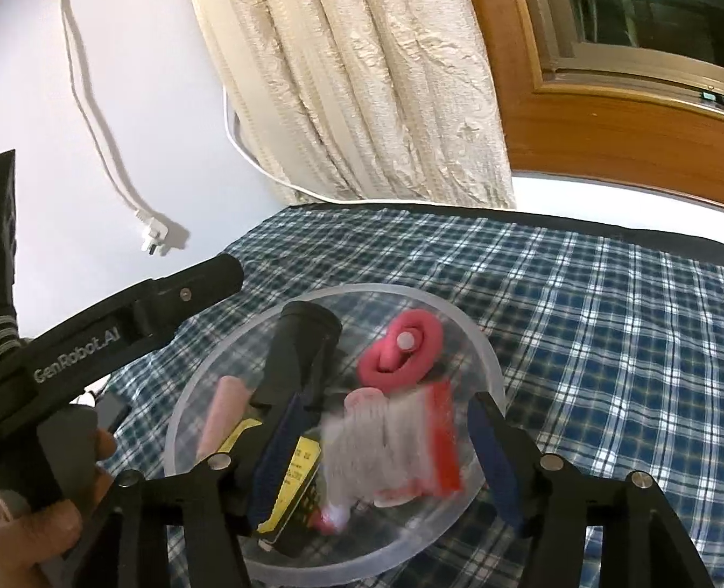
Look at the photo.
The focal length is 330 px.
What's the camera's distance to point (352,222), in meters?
About 0.474 m.

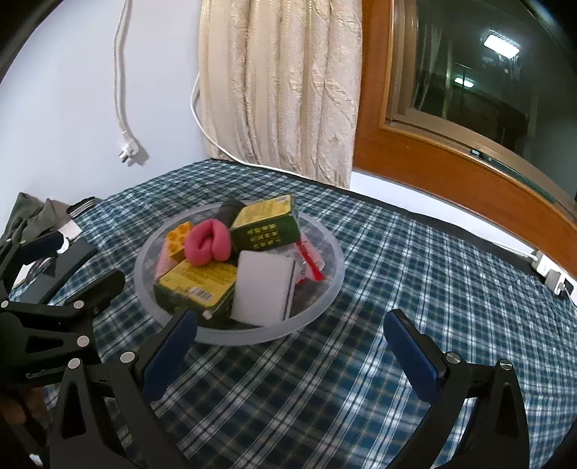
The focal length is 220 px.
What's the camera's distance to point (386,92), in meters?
About 0.335 m.

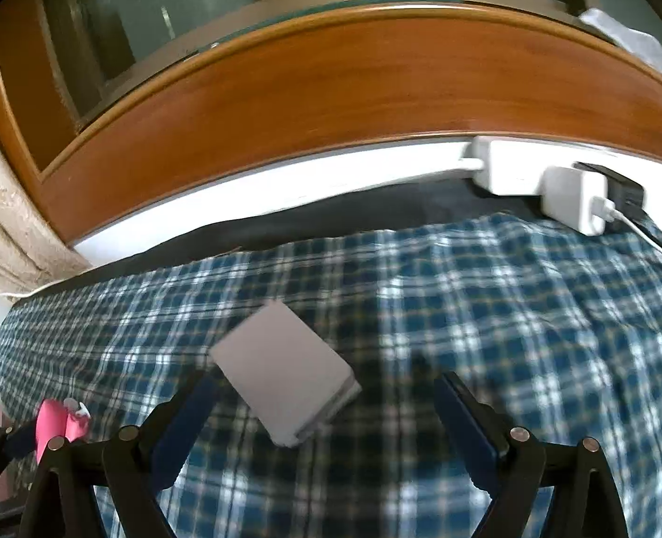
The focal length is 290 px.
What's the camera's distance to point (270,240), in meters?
About 0.234 m.

